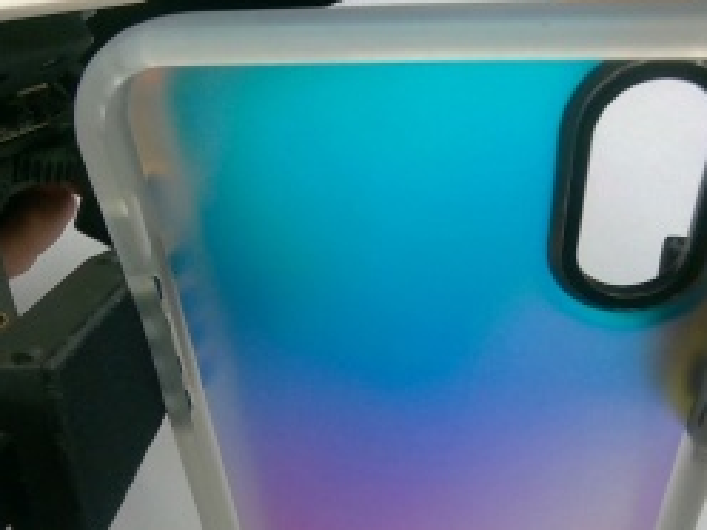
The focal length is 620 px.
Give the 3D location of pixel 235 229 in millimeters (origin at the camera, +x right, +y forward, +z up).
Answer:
(-14, 74, 4)

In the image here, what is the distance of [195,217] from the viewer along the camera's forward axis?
0.074 metres

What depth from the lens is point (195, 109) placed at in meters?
0.067

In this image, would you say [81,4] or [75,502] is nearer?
[75,502]

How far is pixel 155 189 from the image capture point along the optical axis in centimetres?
7.3

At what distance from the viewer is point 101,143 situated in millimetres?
69

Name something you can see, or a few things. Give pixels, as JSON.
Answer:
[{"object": "case", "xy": [437, 343]}]

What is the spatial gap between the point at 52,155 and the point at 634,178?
0.298 metres

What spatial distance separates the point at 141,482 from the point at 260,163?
10.22 inches

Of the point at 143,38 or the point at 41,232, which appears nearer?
the point at 143,38

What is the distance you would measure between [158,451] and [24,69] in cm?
18.8

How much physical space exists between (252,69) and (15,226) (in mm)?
194

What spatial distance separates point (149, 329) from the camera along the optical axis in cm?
8.0

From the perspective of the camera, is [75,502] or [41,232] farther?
[41,232]

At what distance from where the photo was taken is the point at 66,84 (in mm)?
205

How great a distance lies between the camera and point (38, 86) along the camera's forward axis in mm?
194

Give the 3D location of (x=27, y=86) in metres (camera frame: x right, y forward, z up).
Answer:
(-0.097, 0.188, 0.053)

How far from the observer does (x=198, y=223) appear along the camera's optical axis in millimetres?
74
